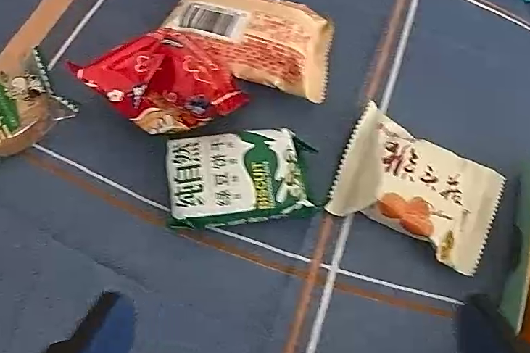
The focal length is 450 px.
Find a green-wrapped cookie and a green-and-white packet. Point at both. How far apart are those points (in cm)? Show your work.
Green-wrapped cookie: pixel (7, 114), depth ~ 20.5 cm
Green-and-white packet: pixel (237, 180), depth ~ 20.4 cm
Difference in the image plane ~ 13.4 cm
Depth difference = 20.5 - 20.4 = 0.1 cm
Total distance = sqrt(difference in the image plane**2 + depth difference**2) = sqrt(13.4**2 + 0.1**2) = 13.4 cm
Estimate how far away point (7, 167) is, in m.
0.214
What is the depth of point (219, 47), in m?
0.231
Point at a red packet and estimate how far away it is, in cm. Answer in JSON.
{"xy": [159, 82], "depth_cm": 19.6}
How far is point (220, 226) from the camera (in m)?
0.219
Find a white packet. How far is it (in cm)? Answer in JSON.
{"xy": [417, 198], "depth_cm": 22.0}
